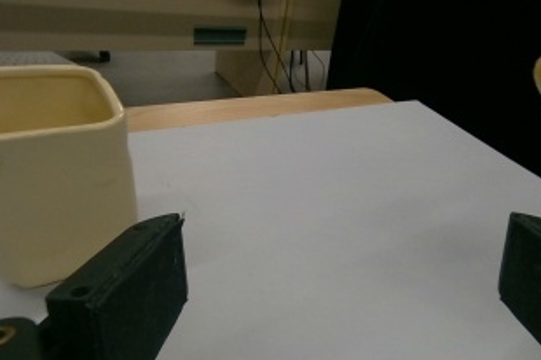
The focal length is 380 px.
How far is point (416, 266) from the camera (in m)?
0.319
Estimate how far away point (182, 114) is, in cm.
48.0
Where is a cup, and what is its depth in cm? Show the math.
Location: (30, 119)
Edge pixels: (21, 67), (50, 282)
Span in pixels = sqrt((50 - 21)**2 + (282 - 67)**2) = 217 px
True span ~ 12.9 cm
Depth = focal length * true span / span in pixels = 380 * 12.9 / 217 = 22.6 cm
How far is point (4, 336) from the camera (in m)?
0.060
